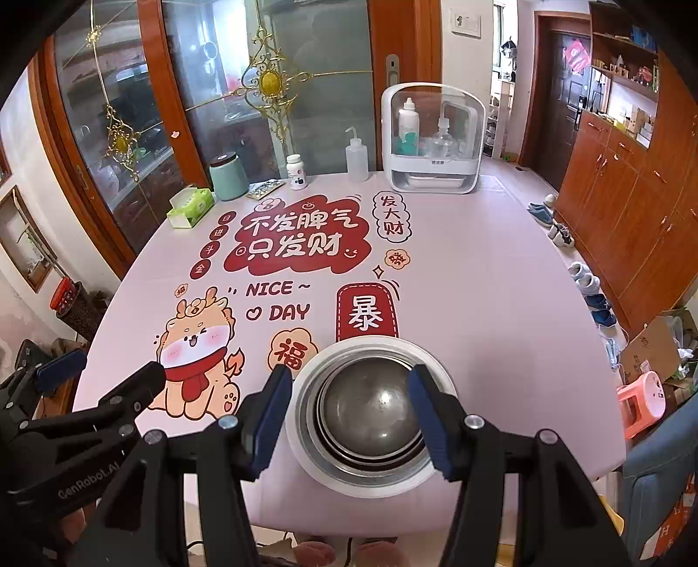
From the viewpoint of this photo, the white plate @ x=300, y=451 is 29.3 cm away.
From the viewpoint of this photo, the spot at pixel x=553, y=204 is 182.1 cm away.
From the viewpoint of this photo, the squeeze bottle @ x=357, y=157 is 67.0 cm away.
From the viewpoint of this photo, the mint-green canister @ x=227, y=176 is 67.8 cm away.
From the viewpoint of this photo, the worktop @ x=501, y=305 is 42.5 cm away.
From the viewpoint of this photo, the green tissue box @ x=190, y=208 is 64.5 cm away.
